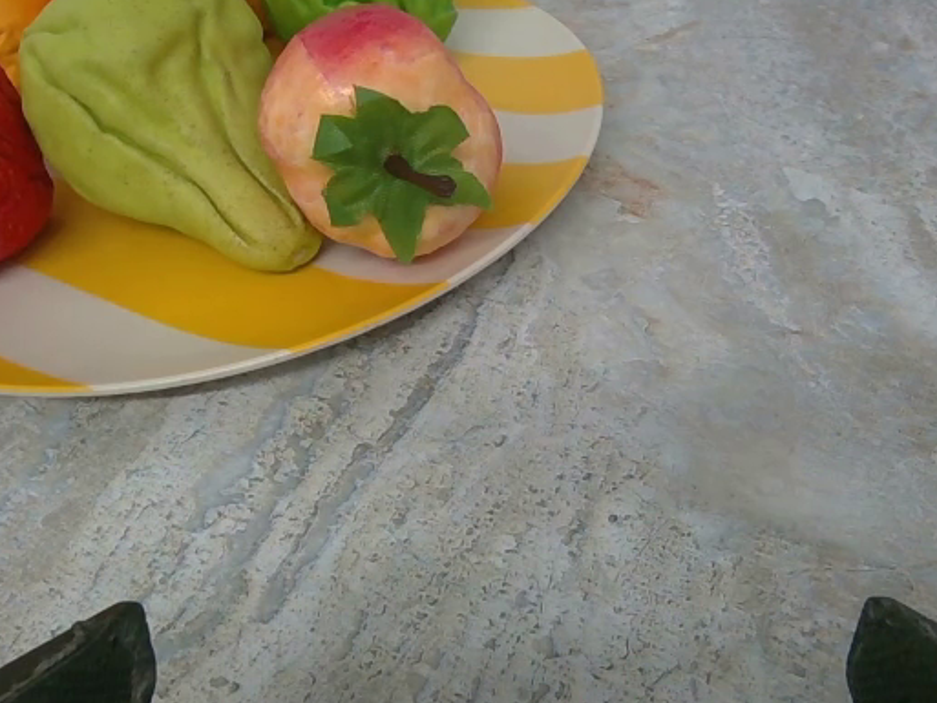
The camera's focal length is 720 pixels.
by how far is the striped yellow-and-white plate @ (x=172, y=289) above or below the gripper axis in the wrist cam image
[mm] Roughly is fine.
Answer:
up by 11
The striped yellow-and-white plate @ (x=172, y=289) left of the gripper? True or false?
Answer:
True.
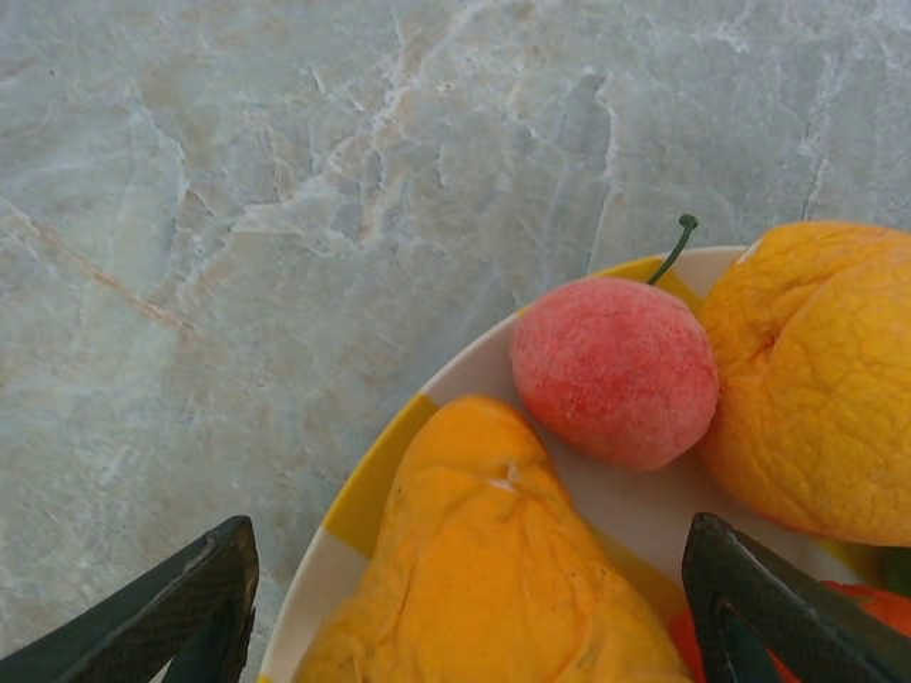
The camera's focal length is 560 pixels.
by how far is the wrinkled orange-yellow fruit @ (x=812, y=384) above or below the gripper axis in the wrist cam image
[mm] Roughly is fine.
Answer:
up by 25
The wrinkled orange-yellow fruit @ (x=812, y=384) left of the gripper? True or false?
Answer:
False.
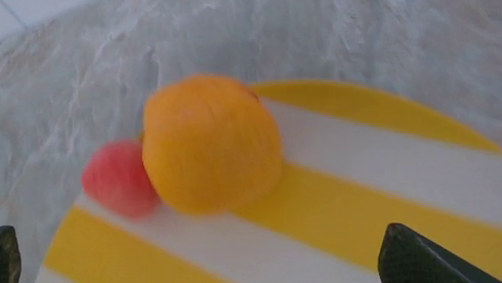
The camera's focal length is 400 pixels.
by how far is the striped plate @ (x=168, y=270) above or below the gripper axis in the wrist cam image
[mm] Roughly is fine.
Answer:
down by 88
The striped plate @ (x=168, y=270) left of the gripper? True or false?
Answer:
True.
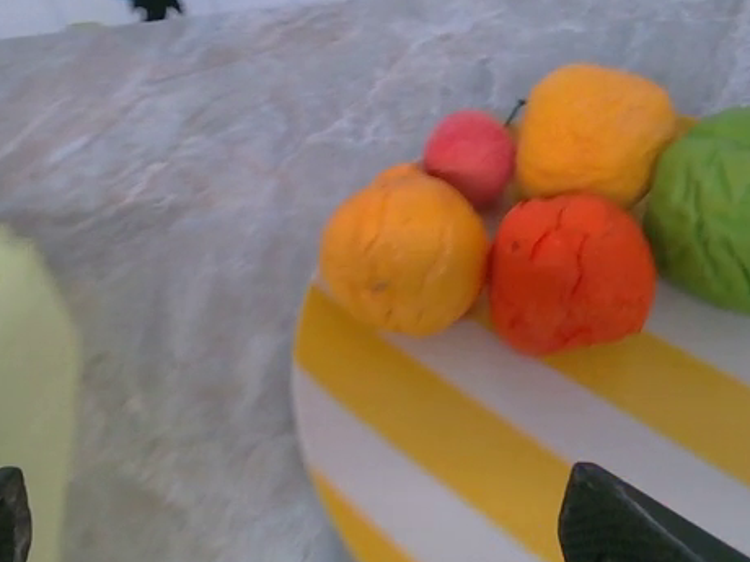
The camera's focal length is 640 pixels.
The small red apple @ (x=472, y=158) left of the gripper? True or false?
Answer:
False.
